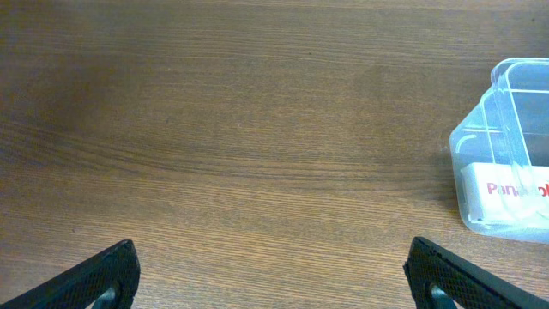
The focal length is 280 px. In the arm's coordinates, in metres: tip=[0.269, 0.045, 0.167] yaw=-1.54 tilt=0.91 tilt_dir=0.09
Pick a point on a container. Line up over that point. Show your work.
Container: pixel (500, 136)
Spot straight below the gripper: (287, 276)
Error right in the image ≈ 0.181 m
Error up in the image ≈ 0.104 m
Image right, in the arm's axes = (cos(yaw), sin(yaw)) = (cos(-1.54), sin(-1.54)) = (0.031, -1.000)
Image up, in the arm's axes = (-sin(yaw), cos(yaw)) = (1.000, 0.031)
Move = error right × image right + error up × image up = 0.181 × (0.031, -1.000) + 0.104 × (1.000, 0.031) = (0.110, -0.178) m
New position = tip + move = (0.269, 0.045) + (0.110, -0.178) = (0.379, -0.133) m
Distance to move = √(0.110² + (-0.178)²) = 0.209 m
Lined up before moving (within 0.02 m)? 0.209 ≥ 0.02, so no
